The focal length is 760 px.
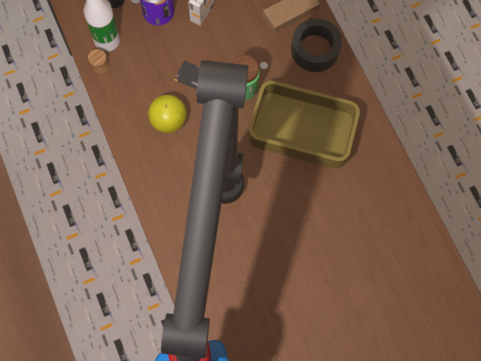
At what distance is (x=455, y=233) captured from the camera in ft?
7.88

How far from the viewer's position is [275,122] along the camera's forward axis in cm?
171.8

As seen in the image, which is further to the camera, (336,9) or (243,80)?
(336,9)

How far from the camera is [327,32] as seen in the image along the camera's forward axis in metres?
1.75

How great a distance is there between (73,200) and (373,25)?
45.89 inches

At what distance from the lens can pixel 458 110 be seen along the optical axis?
8.288 feet

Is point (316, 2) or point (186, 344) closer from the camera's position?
point (186, 344)

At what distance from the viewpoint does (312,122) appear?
1719mm

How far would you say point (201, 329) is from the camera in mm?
1166

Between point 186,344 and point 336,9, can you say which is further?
point 336,9

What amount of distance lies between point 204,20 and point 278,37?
179 mm

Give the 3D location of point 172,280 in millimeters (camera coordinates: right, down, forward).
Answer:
(-143, 211, 1610)

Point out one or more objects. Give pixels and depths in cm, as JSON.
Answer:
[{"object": "bin", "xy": [304, 124], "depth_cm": 171.8}, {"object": "cylinder", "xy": [98, 61], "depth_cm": 171.2}]

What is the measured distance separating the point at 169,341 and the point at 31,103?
154.5 cm

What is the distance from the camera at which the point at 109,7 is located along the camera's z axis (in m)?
1.64

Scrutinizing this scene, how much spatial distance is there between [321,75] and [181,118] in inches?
13.62

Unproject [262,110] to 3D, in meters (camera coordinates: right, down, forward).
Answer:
(0.050, -0.157, 1.726)

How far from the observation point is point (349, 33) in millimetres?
2604
